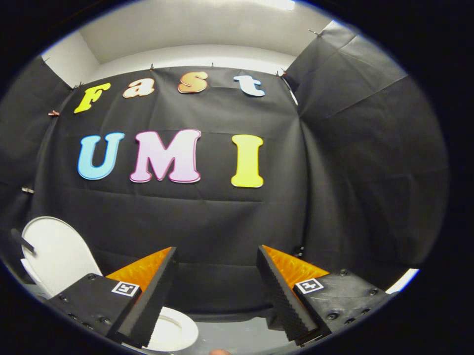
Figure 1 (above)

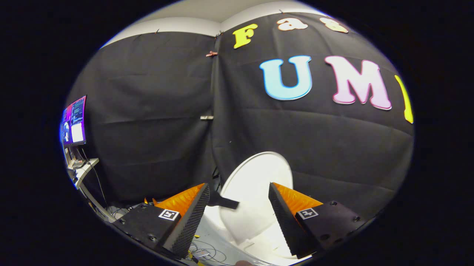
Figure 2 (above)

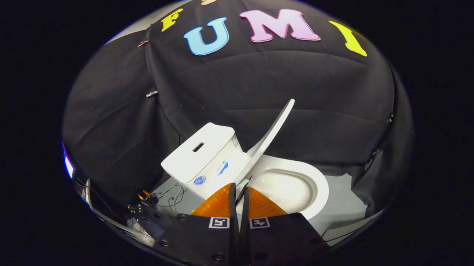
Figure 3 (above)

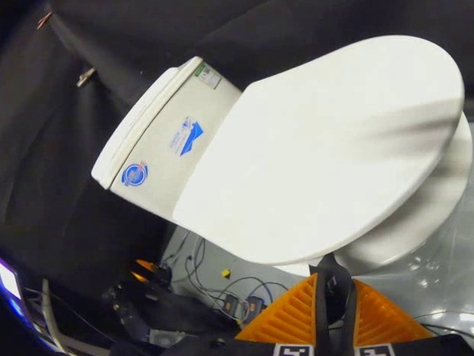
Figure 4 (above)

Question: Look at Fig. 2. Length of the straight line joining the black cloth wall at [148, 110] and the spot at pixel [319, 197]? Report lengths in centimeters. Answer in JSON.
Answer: {"estimate_cm": 128.1}

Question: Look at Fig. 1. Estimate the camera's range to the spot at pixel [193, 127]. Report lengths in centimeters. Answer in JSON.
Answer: {"estimate_cm": 80.9}

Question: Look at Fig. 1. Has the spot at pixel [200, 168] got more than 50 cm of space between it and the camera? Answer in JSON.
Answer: {"estimate": true}

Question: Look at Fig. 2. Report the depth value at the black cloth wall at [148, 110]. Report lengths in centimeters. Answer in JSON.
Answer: {"estimate_cm": 62.6}

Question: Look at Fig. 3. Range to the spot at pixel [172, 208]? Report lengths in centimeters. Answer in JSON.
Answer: {"estimate_cm": 82.6}

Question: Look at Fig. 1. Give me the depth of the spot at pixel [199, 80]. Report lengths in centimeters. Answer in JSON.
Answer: {"estimate_cm": 92.8}

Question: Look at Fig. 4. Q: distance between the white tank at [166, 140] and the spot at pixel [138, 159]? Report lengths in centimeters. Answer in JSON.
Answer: {"estimate_cm": 7.3}

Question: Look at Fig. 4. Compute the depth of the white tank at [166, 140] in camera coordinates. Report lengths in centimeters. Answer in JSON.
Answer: {"estimate_cm": 49.1}

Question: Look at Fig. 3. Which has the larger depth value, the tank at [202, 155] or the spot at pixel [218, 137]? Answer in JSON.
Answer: {"estimate": "spot at pixel [218, 137]"}

